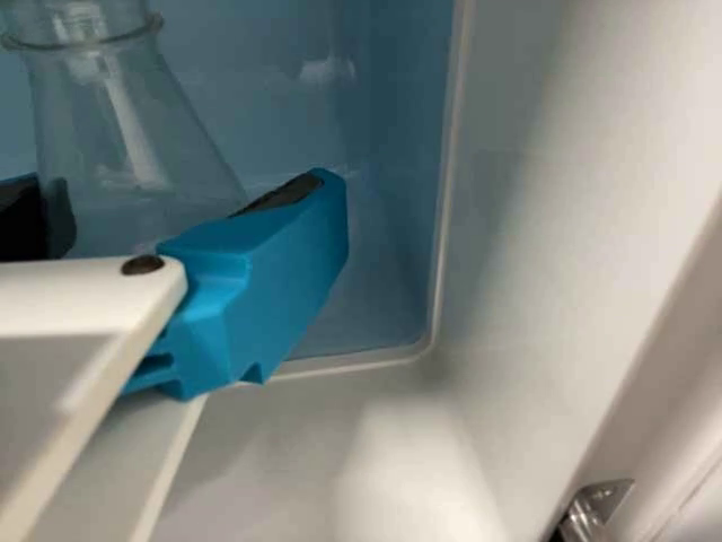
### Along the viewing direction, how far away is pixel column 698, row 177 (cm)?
6.2 cm

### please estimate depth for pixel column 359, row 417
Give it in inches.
6.5 in

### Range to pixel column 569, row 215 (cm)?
9.0 cm

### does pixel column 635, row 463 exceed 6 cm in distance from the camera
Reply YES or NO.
YES

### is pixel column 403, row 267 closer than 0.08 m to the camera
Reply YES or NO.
NO

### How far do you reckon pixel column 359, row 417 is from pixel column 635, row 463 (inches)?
3.5 in

